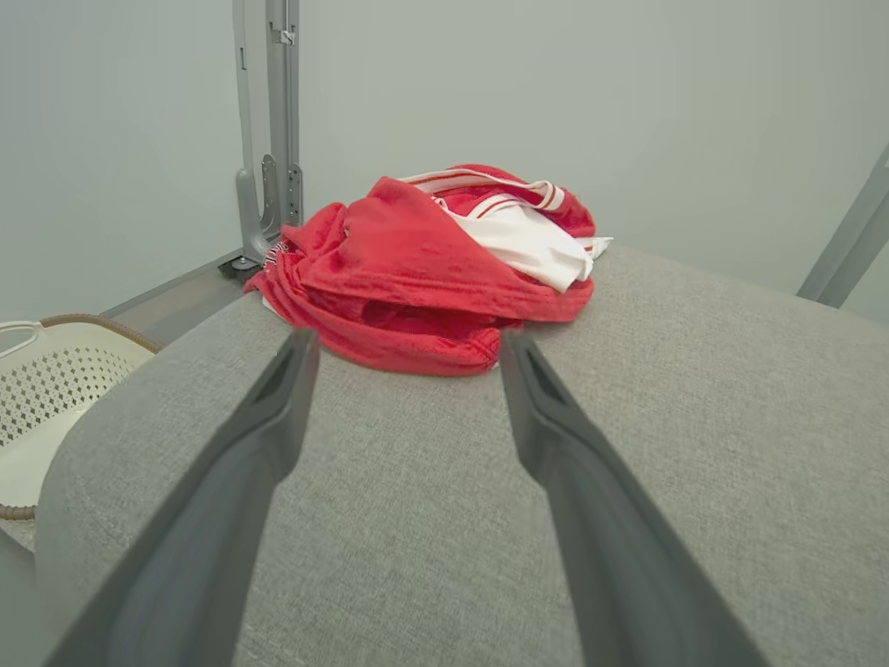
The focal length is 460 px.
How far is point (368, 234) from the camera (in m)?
0.29
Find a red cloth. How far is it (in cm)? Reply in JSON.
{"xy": [381, 276], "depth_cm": 26.5}
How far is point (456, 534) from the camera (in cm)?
19.7
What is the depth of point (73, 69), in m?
0.56
